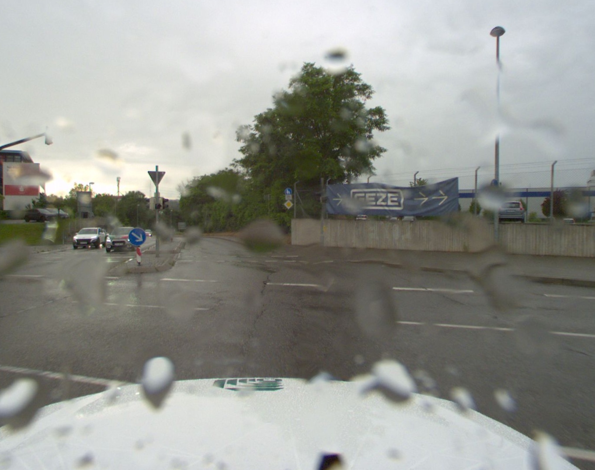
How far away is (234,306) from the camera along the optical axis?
754 cm

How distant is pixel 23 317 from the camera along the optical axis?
6.78 m

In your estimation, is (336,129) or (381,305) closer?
(381,305)

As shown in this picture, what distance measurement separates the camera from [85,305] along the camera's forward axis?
775cm

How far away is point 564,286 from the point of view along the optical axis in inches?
414

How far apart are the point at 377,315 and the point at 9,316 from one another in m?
6.22

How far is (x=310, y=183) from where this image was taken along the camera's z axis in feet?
97.8

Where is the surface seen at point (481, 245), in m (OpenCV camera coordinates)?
(6.78, 0.36, 16.98)

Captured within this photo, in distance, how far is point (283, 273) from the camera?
40.7 ft

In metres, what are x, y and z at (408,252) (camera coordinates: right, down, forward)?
(4.28, 0.67, 17.67)

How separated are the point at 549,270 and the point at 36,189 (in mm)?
80903

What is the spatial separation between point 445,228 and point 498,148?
3.56 meters

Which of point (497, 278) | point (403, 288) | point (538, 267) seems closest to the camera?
point (403, 288)

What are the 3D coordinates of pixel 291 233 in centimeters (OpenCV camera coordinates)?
(-46, -13, 2450)

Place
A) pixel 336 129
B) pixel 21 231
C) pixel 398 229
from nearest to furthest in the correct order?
pixel 398 229 → pixel 336 129 → pixel 21 231

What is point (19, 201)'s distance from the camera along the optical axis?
7016 centimetres

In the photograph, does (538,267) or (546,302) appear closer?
(546,302)

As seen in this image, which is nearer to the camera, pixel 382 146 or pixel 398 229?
pixel 398 229

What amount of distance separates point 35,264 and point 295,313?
14295 millimetres

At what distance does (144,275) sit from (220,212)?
53.3 meters

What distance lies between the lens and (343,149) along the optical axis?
26.7m

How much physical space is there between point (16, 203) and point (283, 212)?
63472 millimetres

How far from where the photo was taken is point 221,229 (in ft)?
205
